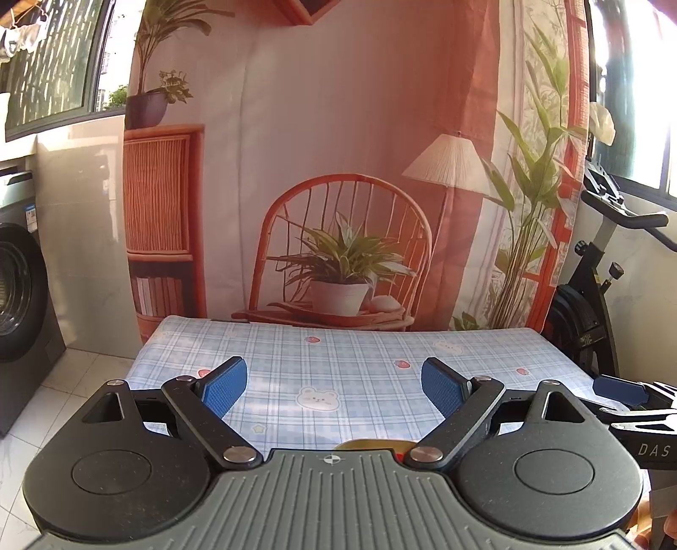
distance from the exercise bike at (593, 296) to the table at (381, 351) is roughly 79.1 centimeters
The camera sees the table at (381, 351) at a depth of 62.2 centimeters.
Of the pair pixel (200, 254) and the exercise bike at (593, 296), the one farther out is the exercise bike at (593, 296).
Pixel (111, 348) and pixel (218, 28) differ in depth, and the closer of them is pixel (218, 28).
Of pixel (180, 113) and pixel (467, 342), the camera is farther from pixel (467, 342).
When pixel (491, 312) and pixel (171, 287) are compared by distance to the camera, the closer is pixel (171, 287).
